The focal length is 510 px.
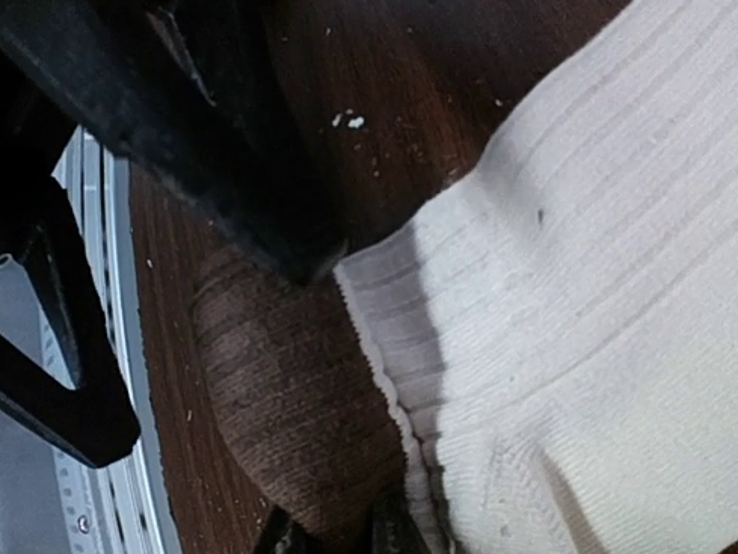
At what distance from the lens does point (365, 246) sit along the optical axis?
0.113 m

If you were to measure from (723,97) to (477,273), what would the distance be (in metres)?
0.055

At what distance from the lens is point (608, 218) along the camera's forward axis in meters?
0.079

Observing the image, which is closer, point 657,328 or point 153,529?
point 657,328

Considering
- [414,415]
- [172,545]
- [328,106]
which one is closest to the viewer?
[414,415]

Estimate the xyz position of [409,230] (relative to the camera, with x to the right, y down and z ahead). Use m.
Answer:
(0.008, -0.010, 0.105)

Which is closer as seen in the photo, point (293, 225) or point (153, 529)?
point (293, 225)

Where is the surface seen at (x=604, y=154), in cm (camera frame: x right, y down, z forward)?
(4.0, -2.0, 8.0)

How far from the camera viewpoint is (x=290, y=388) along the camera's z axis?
8.5 centimetres

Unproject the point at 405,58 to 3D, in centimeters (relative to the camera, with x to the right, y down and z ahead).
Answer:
(0.9, -4.9, 10.9)

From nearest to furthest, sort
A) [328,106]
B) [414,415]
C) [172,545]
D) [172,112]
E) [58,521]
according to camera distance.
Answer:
[172,112]
[414,415]
[328,106]
[172,545]
[58,521]

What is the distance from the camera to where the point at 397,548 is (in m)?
0.074

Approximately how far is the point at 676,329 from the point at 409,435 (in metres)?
0.051

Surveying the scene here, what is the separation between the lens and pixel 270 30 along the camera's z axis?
14.2 centimetres

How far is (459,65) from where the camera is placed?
3.91 inches

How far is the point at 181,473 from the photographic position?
16.2 cm

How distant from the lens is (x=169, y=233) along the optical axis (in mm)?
173

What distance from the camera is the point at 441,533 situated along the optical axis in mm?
88

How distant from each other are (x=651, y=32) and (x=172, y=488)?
19.2 centimetres

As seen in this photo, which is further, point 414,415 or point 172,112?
point 414,415

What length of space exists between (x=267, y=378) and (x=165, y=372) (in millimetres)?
102

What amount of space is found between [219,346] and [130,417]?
2.6 cm

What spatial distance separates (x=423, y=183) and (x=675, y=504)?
0.253ft
